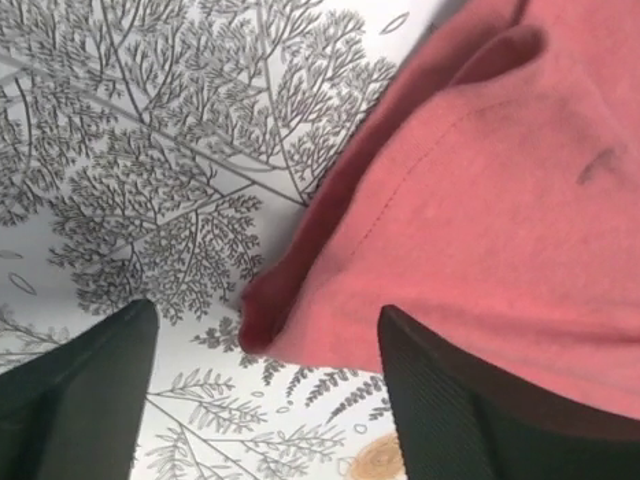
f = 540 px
| L/R offset from the fingertips to the cloth near column 532, row 213 (inches) | 3.6 to the right |
| the cloth near column 532, row 213 approach depth from fingertips (inches) | 1.7 |
